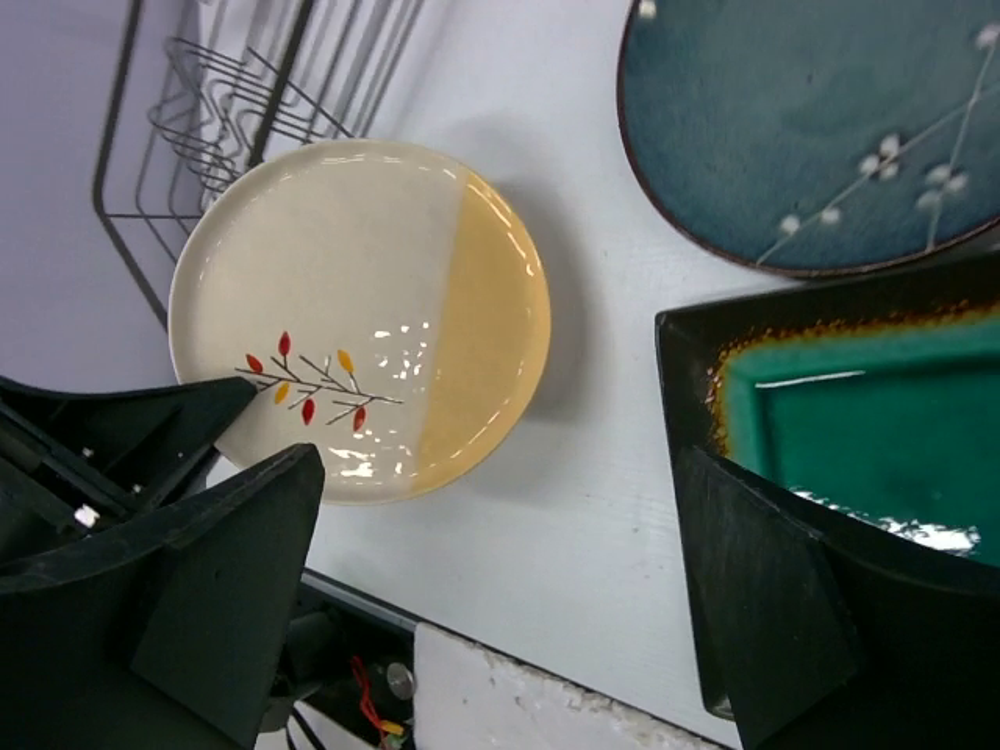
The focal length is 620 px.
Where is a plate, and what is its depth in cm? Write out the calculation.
Position in the image: (363, 280)
Edge pixels: (169, 321), (549, 321)
Span in the image = 549 - 169 = 380 px
Real span ~ 20.4 cm
Depth = focal length * real span / span in the image = 620 * 20.4 / 380 = 33.3 cm
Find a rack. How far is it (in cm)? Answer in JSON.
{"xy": [227, 85], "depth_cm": 62.0}
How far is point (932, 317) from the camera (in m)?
0.25
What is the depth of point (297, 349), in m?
0.34
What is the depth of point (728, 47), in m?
0.30
